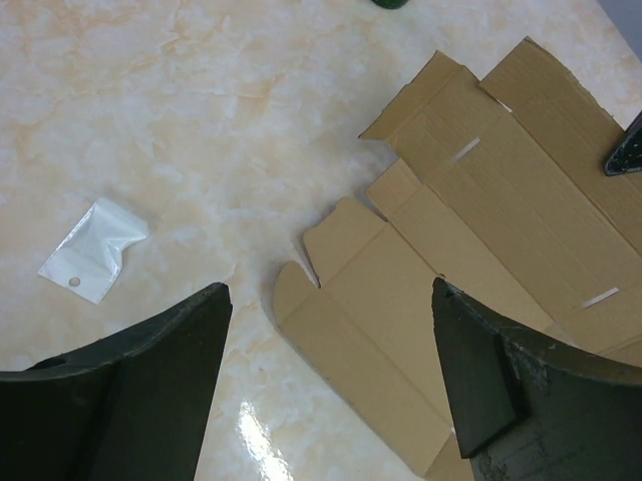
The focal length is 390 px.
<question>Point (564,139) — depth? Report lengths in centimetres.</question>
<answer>29.6</answer>
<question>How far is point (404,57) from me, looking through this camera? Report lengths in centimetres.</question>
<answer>44.1</answer>
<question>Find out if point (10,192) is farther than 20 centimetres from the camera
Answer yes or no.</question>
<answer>yes</answer>
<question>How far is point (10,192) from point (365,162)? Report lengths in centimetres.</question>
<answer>30.2</answer>
